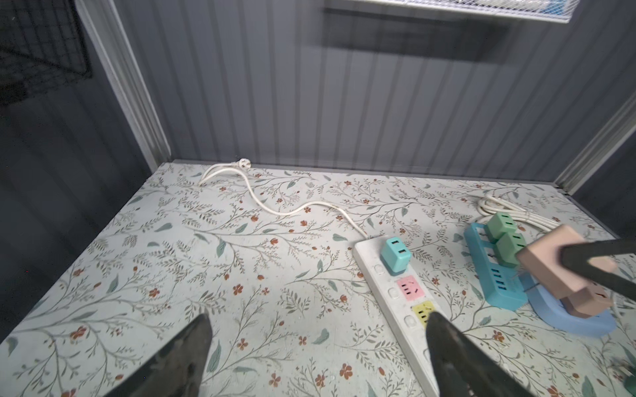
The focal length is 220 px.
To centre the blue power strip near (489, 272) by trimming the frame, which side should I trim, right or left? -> Left.
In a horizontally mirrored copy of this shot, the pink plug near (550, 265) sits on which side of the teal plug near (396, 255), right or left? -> Left.
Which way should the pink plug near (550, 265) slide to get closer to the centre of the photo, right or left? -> Left.
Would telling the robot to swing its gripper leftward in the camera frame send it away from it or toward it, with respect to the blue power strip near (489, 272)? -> Away from it.
